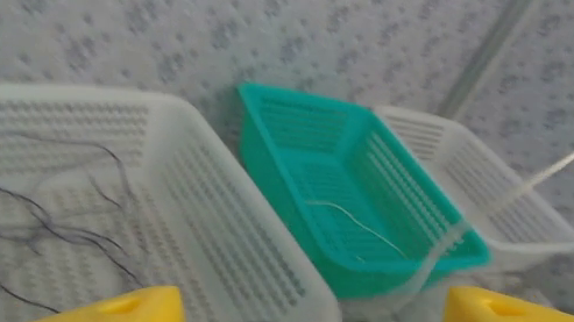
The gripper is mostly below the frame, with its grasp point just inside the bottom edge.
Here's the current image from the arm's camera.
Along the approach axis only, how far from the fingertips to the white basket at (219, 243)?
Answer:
31.6 centimeters
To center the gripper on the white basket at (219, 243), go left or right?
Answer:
left
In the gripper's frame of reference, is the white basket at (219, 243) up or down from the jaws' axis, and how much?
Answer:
down by 23.3 centimeters
